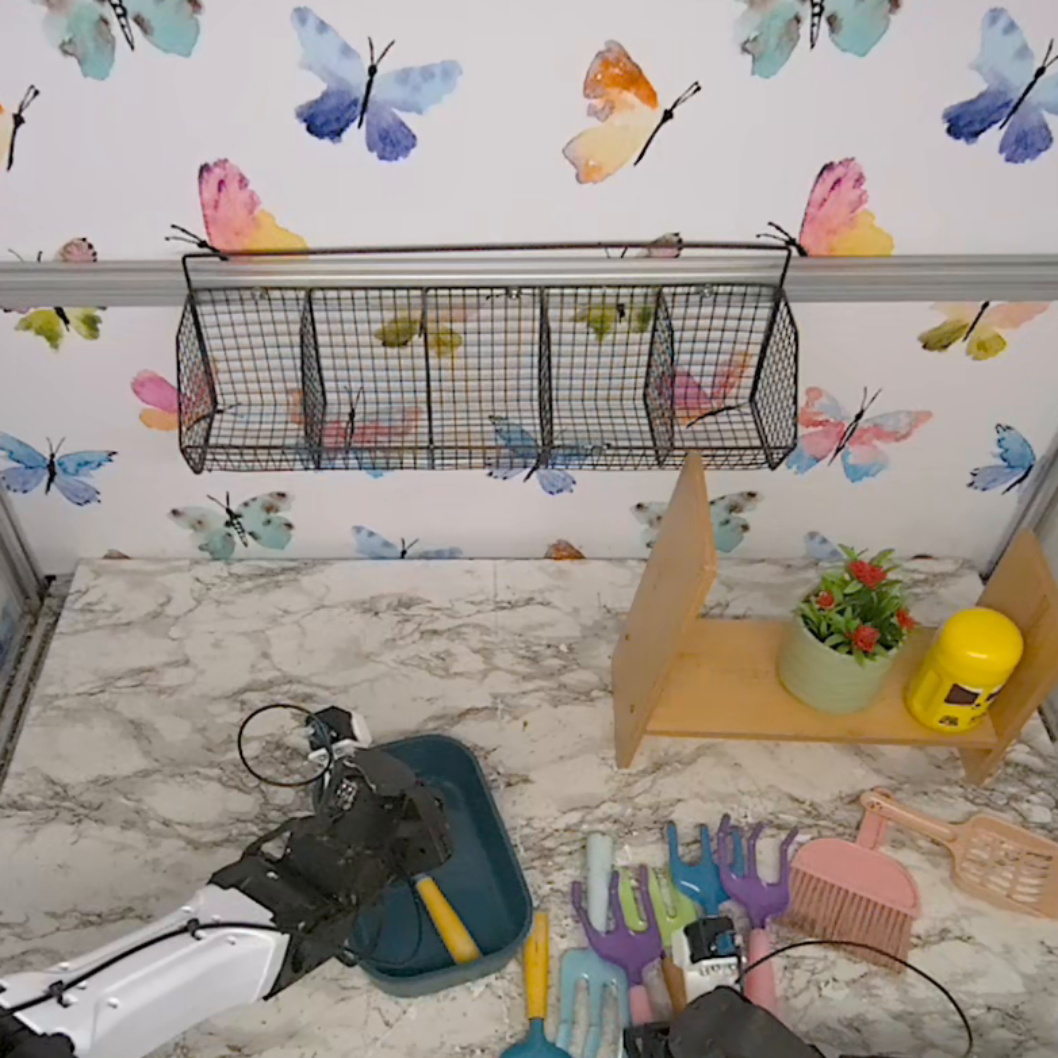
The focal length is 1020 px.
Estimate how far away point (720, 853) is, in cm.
98.1
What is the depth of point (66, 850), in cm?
100.2
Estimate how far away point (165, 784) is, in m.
1.055
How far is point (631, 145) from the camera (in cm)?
88.8
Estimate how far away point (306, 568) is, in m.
1.246
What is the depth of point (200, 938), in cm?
57.3
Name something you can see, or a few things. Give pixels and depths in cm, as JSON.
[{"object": "teal shovel yellow handle", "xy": [462, 947], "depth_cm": 91.1}, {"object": "yellow plastic jar", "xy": [978, 651], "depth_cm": 92.3}, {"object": "potted red flower plant", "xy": [848, 631], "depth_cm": 92.1}, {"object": "teal plastic storage box", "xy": [486, 880], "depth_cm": 96.6}, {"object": "pink dustpan scoop", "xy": [1032, 874], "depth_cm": 98.2}, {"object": "wooden shelf", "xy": [681, 674], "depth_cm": 104.7}]
